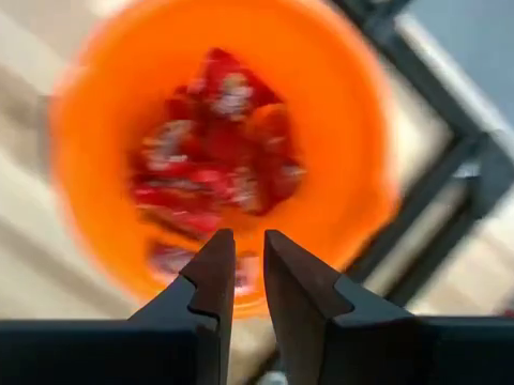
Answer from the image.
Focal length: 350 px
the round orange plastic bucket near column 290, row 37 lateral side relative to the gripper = right
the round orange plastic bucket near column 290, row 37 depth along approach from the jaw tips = 10 centimeters
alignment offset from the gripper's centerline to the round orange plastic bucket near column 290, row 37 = right by 2 centimeters and up by 7 centimeters
